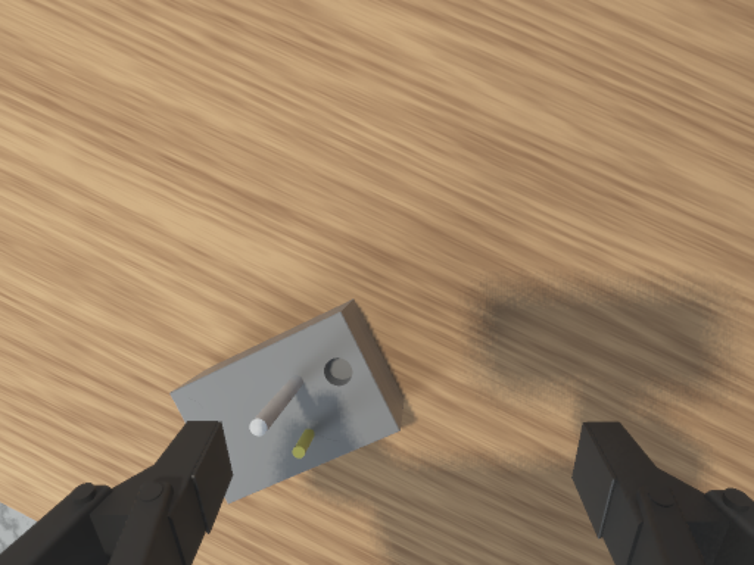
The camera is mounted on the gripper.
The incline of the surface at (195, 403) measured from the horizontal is 0°.
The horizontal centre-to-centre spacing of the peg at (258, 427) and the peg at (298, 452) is 1 inch.
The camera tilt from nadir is 9°.
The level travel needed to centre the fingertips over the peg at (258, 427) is 2 inches.
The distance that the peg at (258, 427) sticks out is 2 inches.
